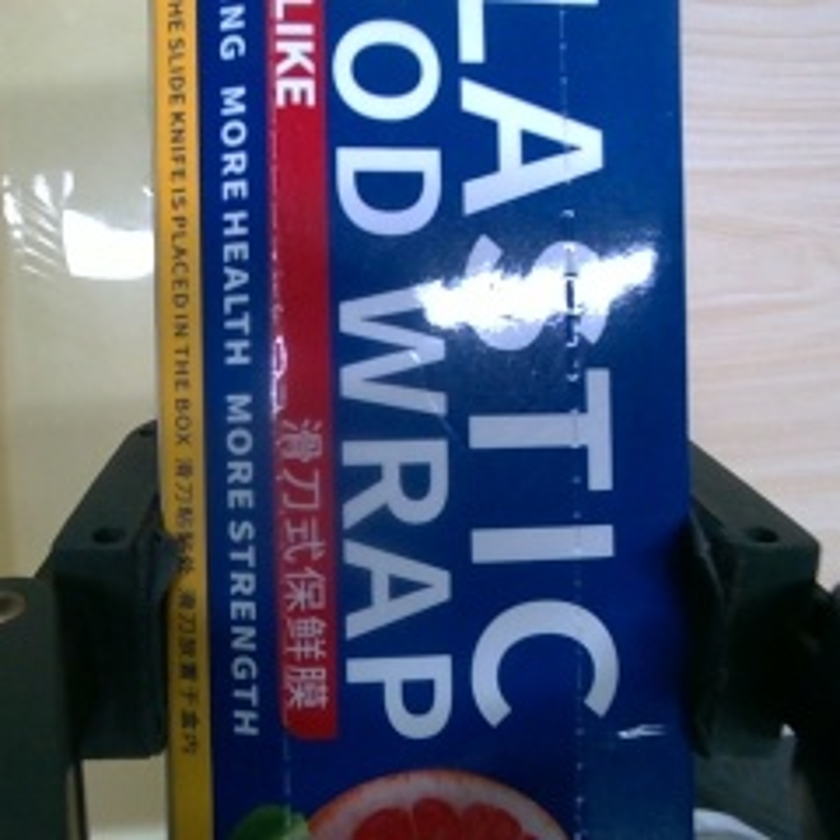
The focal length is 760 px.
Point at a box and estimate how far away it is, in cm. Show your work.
Position in the image: (421, 358)
Edge pixels: (162, 421), (683, 415)
Size in pixels = sqrt((683 - 162)**2 + (421 - 415)**2) = 521 px
Actual size ~ 5.5 cm
Depth = focal length * actual size / size in pixels = 760 * 5.5 / 521 = 8.0 cm
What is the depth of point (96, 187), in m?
0.321
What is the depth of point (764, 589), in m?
0.074
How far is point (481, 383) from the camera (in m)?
0.079
